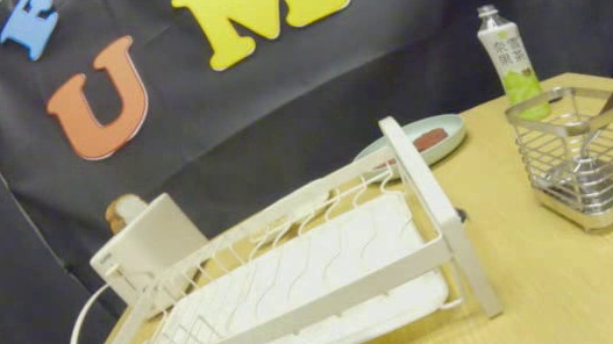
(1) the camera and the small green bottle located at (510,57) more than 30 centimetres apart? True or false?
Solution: true
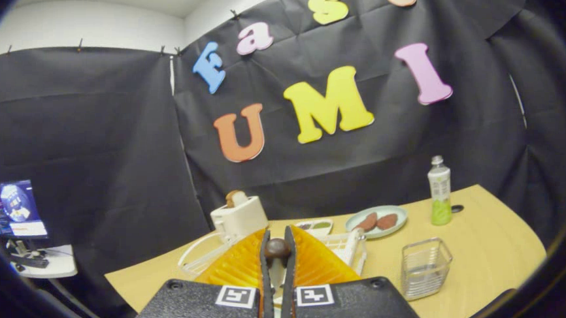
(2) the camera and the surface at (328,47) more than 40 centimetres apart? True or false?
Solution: true
